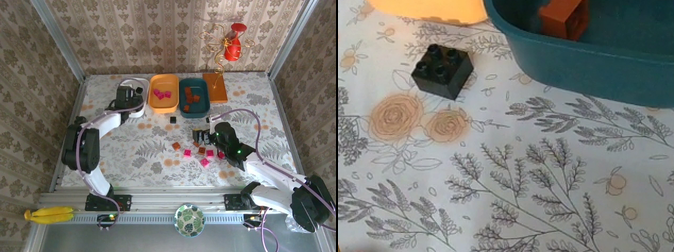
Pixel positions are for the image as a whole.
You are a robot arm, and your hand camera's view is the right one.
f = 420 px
range to the black brick at pixel column 441, row 71 (centimetres) = 29.2
the black brick at pixel column 441, row 71 measured width (centimetres) = 3.5
